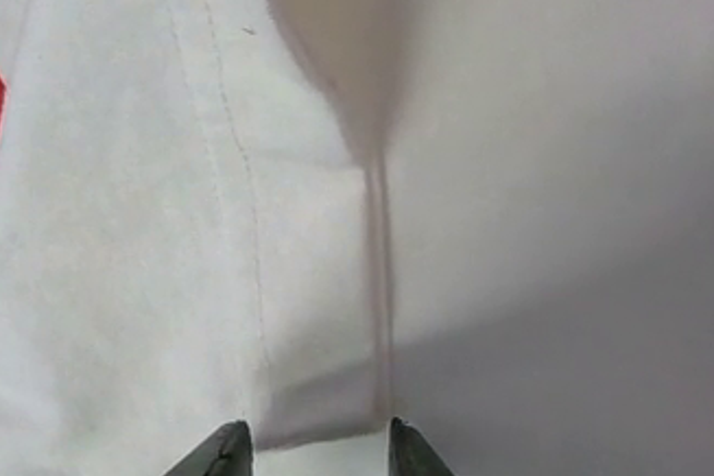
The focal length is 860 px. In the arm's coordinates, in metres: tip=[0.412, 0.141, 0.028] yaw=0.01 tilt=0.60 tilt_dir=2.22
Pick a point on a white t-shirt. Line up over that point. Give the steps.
White t-shirt: pixel (579, 147)
Going straight down, the gripper lands at: (341, 419)
Gap right in the image ≈ 0.038 m
Gap up in the image ≈ 0.052 m
Image right, in the arm's axes = (cos(yaw), sin(yaw)) = (cos(0.01), sin(0.01)) = (1.000, 0.010)
Image up, in the arm's axes = (-sin(yaw), cos(yaw)) = (-0.010, 1.000)
Move = gap right × image right + gap up × image up = 0.038 × (1.000, 0.010) + 0.052 × (-0.010, 1.000) = (0.037, 0.052) m
Target = tip + move = (0.412, 0.141) + (0.037, 0.052) = (0.449, 0.193) m
Distance to move = √(0.037² + 0.052²) = 0.064 m
Already lined up (within 0.02 m)? 0.064 ≥ 0.02, so no
